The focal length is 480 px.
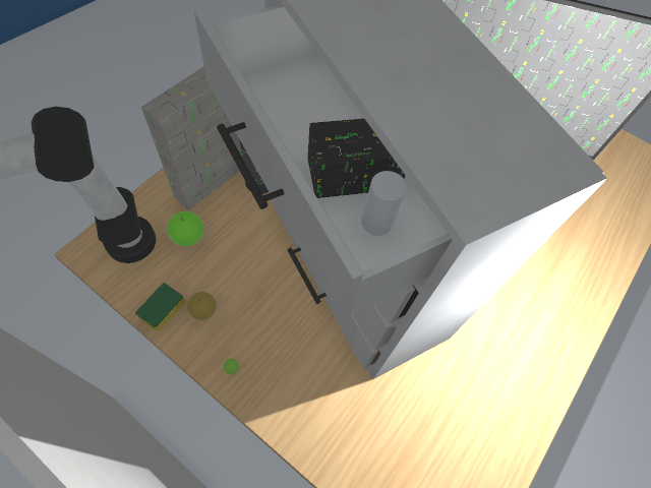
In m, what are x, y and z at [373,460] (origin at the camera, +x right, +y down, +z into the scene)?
(0.093, 0.415, 0.920)

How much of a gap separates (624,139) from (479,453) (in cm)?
99.5

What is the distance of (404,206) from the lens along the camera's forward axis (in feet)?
2.18

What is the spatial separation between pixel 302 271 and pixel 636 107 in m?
0.77

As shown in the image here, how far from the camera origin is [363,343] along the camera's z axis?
35.69 inches

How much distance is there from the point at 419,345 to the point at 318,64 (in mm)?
534

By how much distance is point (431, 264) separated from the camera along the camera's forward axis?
22.74 inches

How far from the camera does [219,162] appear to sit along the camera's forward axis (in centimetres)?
112.2

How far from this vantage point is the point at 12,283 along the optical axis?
197.3cm

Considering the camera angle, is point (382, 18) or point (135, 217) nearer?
point (382, 18)

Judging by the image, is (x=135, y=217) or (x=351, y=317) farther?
(x=135, y=217)

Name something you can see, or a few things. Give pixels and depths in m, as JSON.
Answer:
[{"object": "box", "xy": [191, 138], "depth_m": 0.988}, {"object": "sponge", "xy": [161, 307], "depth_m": 1.001}, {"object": "cylinder", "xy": [382, 202], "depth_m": 0.570}]

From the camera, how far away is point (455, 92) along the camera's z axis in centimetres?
58.0

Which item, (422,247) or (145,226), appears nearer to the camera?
(422,247)

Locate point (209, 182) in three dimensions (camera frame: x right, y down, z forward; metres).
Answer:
(-0.278, -0.147, 1.142)

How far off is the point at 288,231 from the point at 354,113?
0.43m

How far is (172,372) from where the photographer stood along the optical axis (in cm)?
184.8

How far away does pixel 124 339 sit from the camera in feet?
6.22
